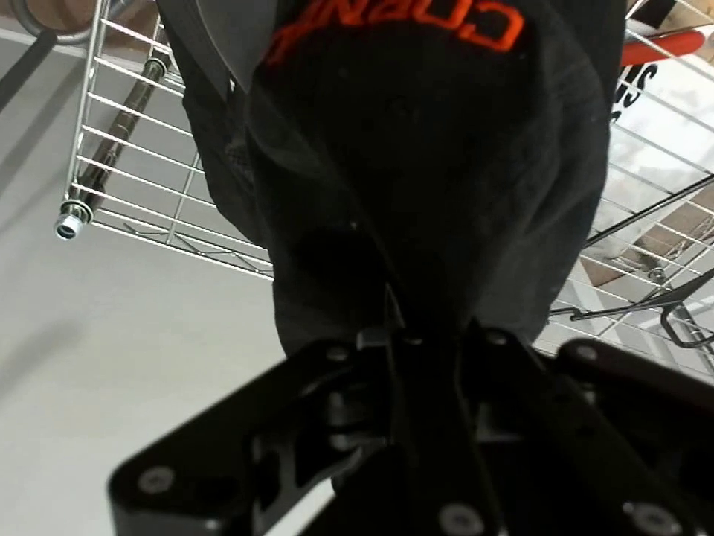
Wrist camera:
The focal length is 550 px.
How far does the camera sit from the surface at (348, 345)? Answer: It's about 0.13 m away.
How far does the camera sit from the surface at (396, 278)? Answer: It's about 0.14 m away.
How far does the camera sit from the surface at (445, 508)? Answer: It's about 0.07 m away.
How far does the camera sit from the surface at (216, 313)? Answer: It's about 0.87 m away.
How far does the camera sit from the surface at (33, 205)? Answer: It's about 0.89 m away.
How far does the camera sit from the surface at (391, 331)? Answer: It's about 0.14 m away.
